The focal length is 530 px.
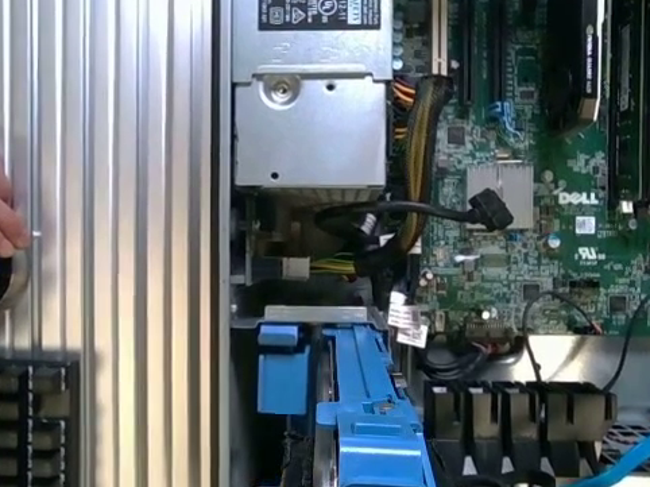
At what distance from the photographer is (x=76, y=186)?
0.397 metres

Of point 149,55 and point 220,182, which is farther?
point 149,55

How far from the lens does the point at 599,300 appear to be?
0.362 m

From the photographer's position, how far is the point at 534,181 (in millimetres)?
364

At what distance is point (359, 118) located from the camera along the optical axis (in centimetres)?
22.1

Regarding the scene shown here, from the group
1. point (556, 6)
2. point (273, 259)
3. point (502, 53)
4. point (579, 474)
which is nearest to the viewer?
point (273, 259)

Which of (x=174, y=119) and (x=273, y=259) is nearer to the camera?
(x=273, y=259)

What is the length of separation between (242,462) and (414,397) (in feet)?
0.491

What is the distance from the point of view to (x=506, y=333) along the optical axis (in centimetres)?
35.9

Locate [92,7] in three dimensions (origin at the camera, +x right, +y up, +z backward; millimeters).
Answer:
(-175, 178, -398)

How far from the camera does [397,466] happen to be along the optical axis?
9.7 cm

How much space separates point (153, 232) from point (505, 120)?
26.1 cm

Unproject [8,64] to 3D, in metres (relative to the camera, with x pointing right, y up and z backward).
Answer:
(-0.240, 0.136, -0.400)

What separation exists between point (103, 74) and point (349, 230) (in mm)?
221

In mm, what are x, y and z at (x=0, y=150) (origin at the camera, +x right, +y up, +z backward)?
(-247, 71, -399)

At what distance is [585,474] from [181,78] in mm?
366

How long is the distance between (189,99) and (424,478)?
35.4 centimetres

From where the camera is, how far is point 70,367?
0.381 meters

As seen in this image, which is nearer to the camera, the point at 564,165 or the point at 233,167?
the point at 233,167

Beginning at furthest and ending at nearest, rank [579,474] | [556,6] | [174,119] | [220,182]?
1. [174,119]
2. [556,6]
3. [579,474]
4. [220,182]

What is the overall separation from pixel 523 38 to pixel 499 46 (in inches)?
0.81

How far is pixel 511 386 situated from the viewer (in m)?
0.305

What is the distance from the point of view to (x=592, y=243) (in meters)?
0.362
